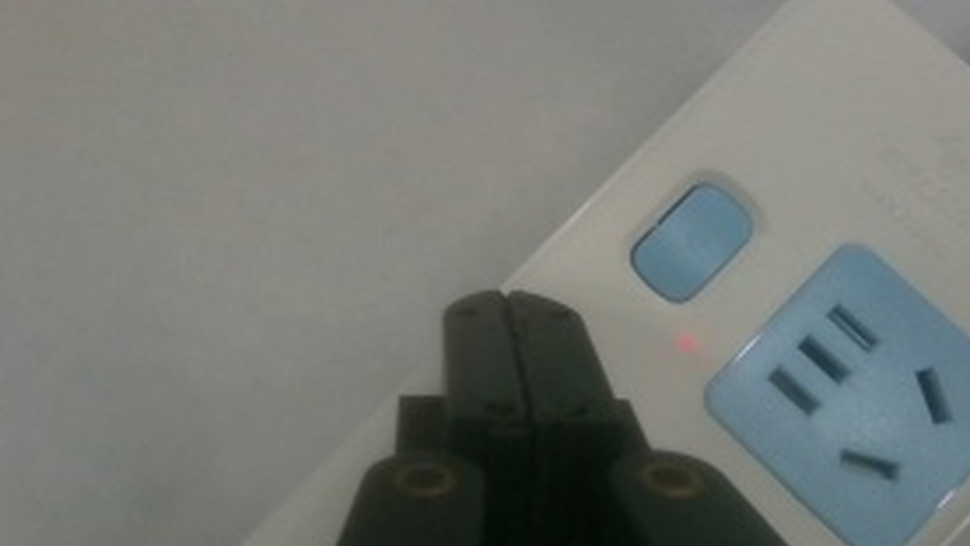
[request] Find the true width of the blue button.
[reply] 0.011 m
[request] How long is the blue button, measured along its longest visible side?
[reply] 0.019 m
